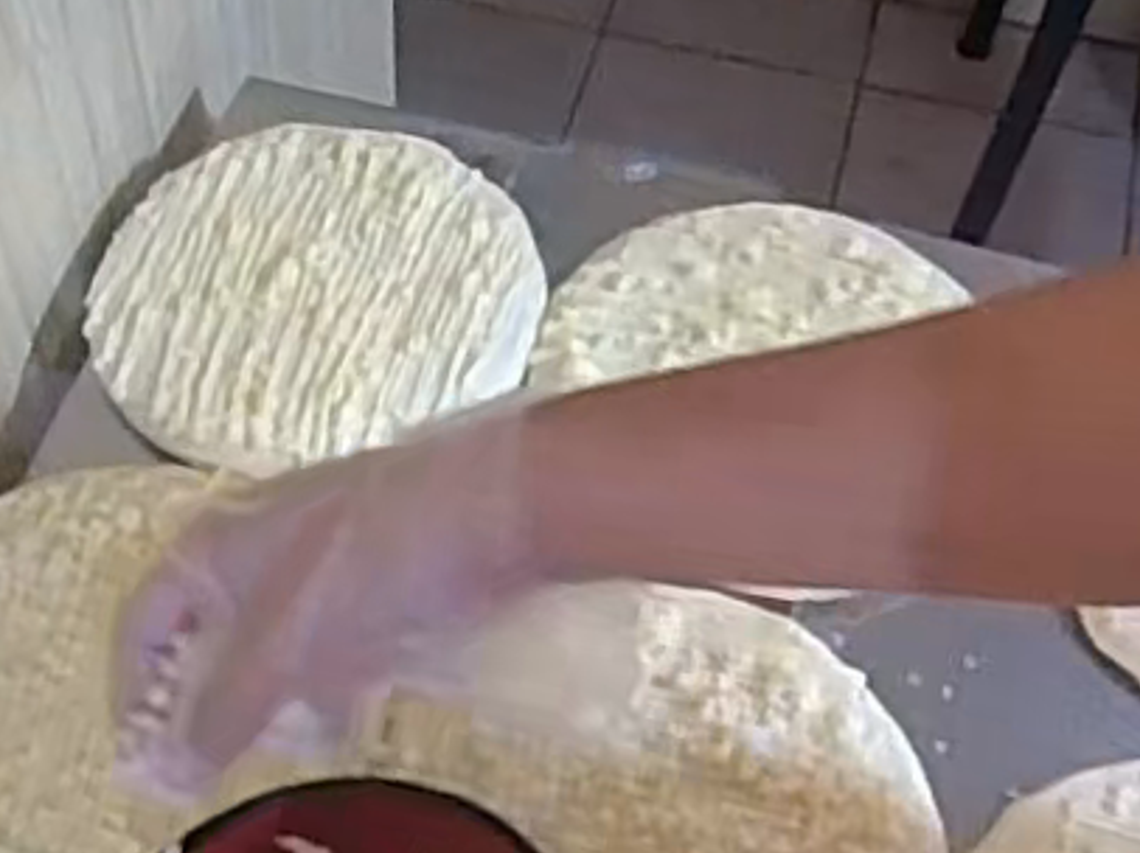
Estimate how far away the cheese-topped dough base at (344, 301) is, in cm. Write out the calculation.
Endpoints: (85, 301), (547, 301)
Real size ~ 21.4 cm
Apparent size = 547 - 85 = 462 px
Focal length ~ 1590 px
Depth = focal length * real size / apparent size = 1590 * 21.4 / 462 = 73.6 cm
